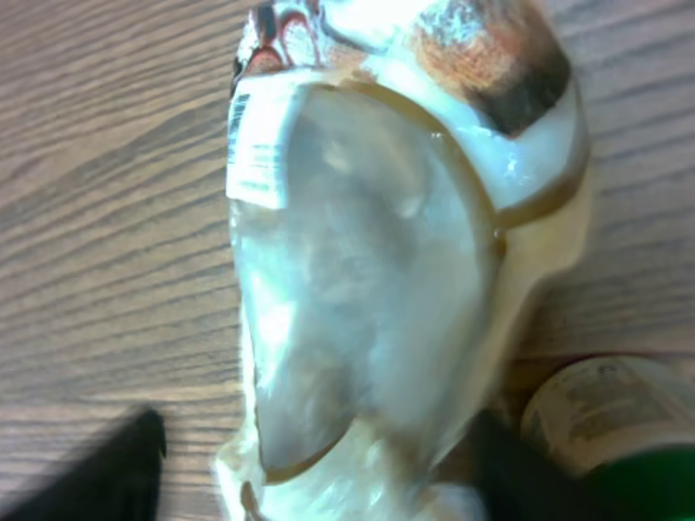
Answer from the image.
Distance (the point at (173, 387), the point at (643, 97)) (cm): 22
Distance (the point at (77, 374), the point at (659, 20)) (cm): 28
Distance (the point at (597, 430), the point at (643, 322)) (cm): 6
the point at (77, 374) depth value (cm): 23
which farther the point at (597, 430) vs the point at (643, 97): point at (643, 97)
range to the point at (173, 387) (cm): 22
